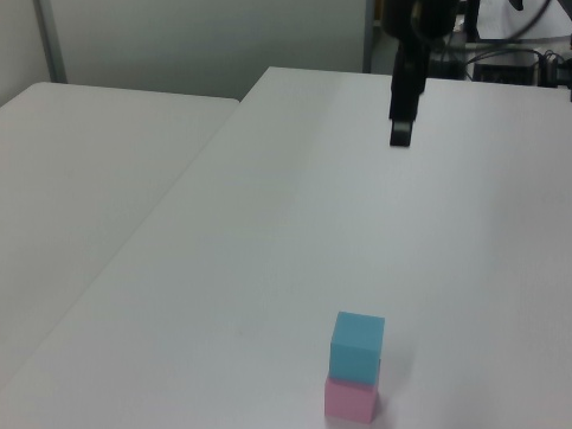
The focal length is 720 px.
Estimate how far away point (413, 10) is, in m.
0.704
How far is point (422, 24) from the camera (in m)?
0.711
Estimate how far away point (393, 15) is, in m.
0.720
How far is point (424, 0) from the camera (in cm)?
69.7
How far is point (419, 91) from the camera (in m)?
0.751
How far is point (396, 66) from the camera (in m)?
0.717
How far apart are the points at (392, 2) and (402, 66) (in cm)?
6.4
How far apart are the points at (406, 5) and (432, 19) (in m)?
0.030
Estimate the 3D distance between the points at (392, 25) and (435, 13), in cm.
4.3
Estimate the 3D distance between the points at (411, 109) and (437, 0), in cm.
10.5
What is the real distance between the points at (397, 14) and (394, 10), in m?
0.005
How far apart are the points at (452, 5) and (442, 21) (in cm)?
1.8
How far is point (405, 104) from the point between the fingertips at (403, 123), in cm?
4.4
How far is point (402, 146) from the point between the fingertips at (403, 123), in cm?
4.9
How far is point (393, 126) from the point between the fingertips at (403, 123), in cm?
5.5
